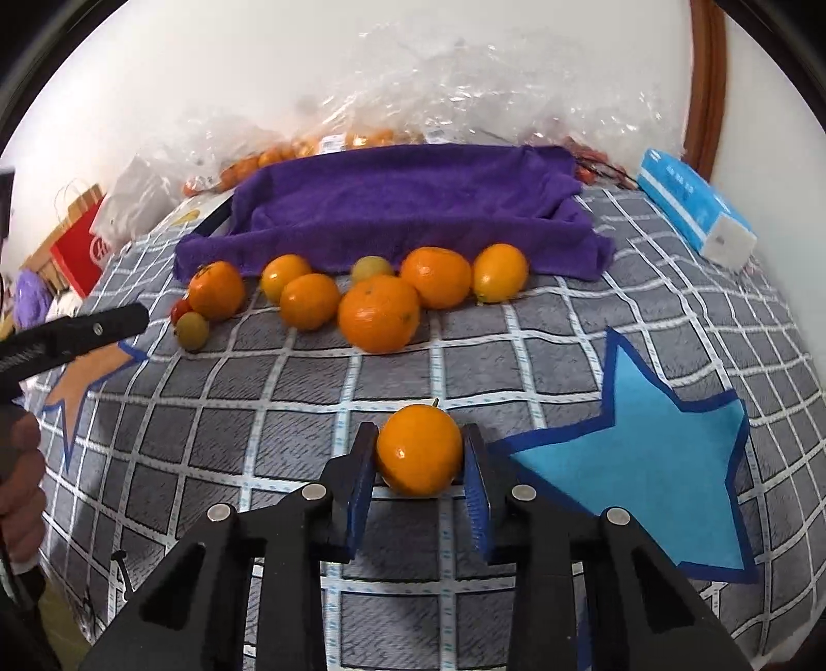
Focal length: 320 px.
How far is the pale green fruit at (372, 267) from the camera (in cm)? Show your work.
Physical size ≈ 2.4 cm
Edges: (350, 274), (389, 263)
Size in the image = sqrt((389 - 350)^2 + (274 - 263)^2) = 41 px
Distance from the camera = focal length * physical size / size in the image = 320 * 2.4 / 41 = 18.7 cm
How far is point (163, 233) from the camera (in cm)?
31.7
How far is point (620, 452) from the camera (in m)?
0.12
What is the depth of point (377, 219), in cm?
18.6
